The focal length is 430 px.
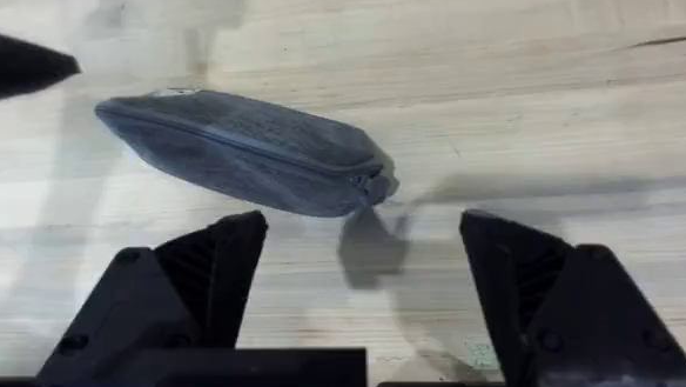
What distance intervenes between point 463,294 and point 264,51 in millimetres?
285

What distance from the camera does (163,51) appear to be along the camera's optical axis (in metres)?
0.42

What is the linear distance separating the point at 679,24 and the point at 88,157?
1.787ft

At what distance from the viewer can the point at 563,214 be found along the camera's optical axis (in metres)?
0.35

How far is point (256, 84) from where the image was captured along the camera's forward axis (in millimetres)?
406

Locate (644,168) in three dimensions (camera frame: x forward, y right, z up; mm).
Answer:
(341, 246, 20)

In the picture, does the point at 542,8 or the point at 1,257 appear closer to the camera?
the point at 542,8

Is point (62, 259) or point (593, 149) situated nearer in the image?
point (593, 149)

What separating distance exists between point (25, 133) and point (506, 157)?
0.47m

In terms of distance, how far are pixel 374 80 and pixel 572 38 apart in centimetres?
17.1

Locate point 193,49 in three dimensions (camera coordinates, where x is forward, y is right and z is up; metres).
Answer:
(0.419, -0.144, 0.138)

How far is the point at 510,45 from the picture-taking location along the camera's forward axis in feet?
1.19

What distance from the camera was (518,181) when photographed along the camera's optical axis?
14.16 inches

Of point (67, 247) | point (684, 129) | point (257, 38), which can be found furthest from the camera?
point (67, 247)

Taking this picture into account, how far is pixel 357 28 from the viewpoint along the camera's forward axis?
39.0cm

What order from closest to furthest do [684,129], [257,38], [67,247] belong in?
[684,129]
[257,38]
[67,247]

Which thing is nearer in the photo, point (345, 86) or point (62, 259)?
point (345, 86)

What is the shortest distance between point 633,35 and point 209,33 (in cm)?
37.5

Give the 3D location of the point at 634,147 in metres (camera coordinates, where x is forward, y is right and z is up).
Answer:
(0.343, 0.239, 0.038)

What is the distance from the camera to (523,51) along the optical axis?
0.36 m

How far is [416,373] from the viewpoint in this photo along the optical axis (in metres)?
0.37

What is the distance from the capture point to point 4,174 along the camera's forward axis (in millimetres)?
453

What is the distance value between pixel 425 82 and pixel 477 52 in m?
0.05
